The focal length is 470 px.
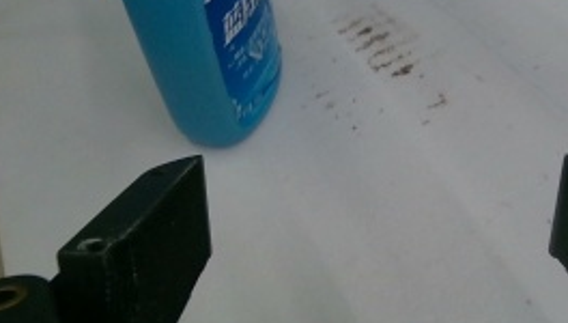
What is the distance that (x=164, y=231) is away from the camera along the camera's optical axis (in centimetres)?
8.3

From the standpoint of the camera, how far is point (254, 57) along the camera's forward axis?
240mm

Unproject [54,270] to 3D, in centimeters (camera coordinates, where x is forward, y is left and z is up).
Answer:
(23.1, 10.5, -5.1)

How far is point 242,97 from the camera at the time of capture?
0.798 feet

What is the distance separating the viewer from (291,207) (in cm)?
23.6

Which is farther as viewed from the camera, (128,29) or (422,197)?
(128,29)

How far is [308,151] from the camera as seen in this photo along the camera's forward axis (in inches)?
10.07

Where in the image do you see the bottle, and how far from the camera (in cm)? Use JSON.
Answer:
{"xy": [194, 18], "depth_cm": 19.7}

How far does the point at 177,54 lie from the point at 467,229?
157mm

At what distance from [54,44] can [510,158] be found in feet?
0.988

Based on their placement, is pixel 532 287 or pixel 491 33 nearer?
pixel 532 287

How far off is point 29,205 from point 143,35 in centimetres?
11.3

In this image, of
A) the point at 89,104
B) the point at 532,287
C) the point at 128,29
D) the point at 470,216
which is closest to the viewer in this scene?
the point at 532,287

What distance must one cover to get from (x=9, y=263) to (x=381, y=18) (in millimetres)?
259

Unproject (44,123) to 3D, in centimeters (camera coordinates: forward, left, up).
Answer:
(28.9, 13.9, 2.2)

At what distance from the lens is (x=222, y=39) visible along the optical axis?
0.212 m

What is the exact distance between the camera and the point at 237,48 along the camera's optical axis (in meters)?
0.224

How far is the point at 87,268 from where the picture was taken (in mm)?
68
